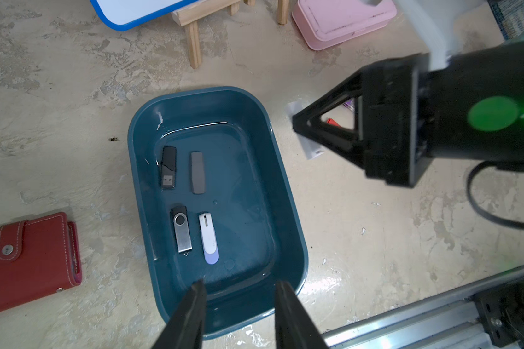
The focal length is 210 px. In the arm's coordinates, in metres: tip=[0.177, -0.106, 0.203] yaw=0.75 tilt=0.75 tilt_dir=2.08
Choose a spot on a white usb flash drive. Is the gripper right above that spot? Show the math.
White usb flash drive: at (208, 235)
Spot straight below the gripper: (213, 253)
Gap right in the picture ≈ -0.006 m
Gap up in the picture ≈ 0.021 m
Picture right, in the arm's axes = (cos(yaw), sin(yaw)) = (cos(0.75), sin(0.75)) = (0.732, 0.682)
Picture up, in the arm's axes = (-sin(yaw), cos(yaw)) = (-0.682, 0.732)
Move = gap right · picture right + gap up · picture up = -0.006 · (0.732, 0.682) + 0.021 · (-0.682, 0.732) = (-0.019, 0.011) m
Target = tip + move = (0.177, -0.106) + (-0.019, 0.011) = (0.158, -0.095) m
Distance to move = √((-0.019)² + 0.011²) = 0.022 m
Lined up (within 0.02 m)? 0.022 ≥ 0.02, so no
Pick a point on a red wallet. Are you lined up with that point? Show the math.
Red wallet: at (17, 263)
Spot straight below the gripper: (213, 253)
Gap right in the picture ≈ -0.203 m
Gap up in the picture ≈ -0.005 m
Picture right, in the arm's axes = (cos(yaw), sin(yaw)) = (cos(0.75), sin(0.75)) = (0.732, 0.682)
Picture up, in the arm's axes = (-sin(yaw), cos(yaw)) = (-0.682, 0.732)
Move = gap right · picture right + gap up · picture up = -0.203 · (0.732, 0.682) + (-0.005) · (-0.682, 0.732) = (-0.145, -0.142) m
Target = tip + move = (0.177, -0.106) + (-0.145, -0.142) = (0.032, -0.248) m
Distance to move = √((-0.145)² + (-0.142)²) = 0.203 m
Lined up (within 0.02 m)? 0.203 ≥ 0.02, so no
